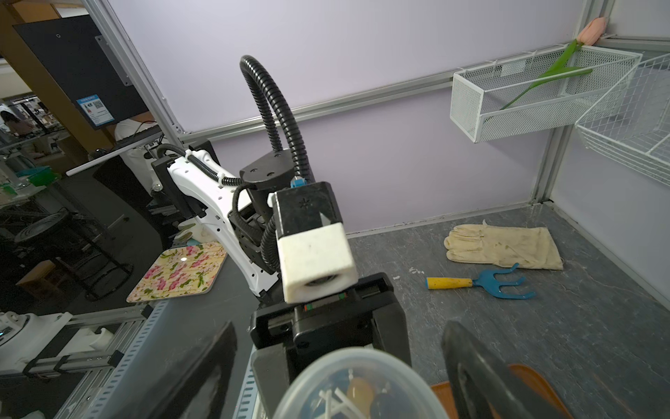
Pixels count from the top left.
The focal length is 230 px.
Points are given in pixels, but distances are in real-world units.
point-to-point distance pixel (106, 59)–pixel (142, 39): 17.0 centimetres.
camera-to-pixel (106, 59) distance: 60.3 centimetres.
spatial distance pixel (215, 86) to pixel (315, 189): 60.0 centimetres.
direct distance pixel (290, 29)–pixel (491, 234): 69.4 centimetres.
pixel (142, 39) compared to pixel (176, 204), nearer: Pixel (176, 204).
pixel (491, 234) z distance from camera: 64.1 centimetres.
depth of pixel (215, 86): 57.9 centimetres.
